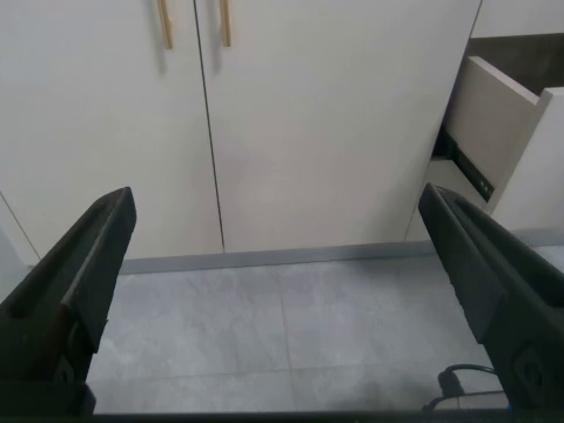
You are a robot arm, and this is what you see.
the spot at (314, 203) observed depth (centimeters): 76.9
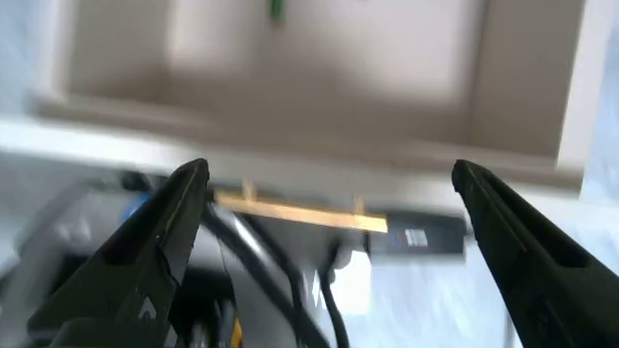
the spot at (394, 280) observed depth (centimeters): 73.8
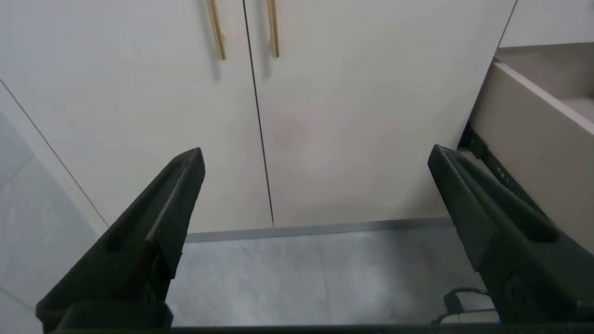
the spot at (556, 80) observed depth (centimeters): 66.0
